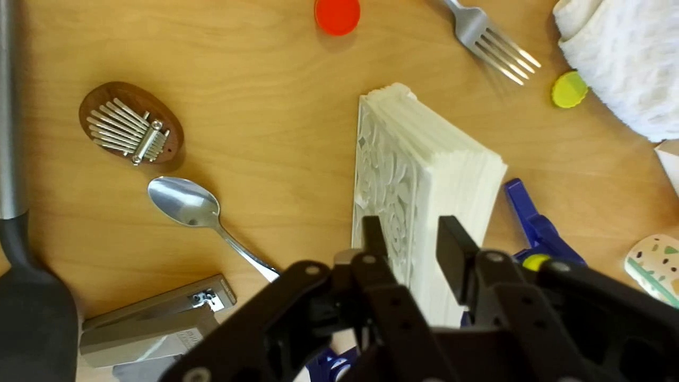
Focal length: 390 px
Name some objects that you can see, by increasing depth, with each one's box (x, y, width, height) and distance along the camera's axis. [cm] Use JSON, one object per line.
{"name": "metal fork", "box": [444, 0, 97, 85], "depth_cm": 29.8}
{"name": "white towel", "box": [554, 0, 125, 142], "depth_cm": 31.5}
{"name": "metal spoon", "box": [147, 177, 133, 105], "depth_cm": 31.7}
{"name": "yellow bottle cap", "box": [552, 71, 36, 37], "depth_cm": 34.1}
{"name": "black spatula", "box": [0, 0, 79, 382], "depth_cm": 34.5}
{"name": "blue clamp", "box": [504, 178, 82, 87], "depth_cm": 36.1}
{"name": "white speckled cup", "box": [624, 228, 55, 80], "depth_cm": 41.8}

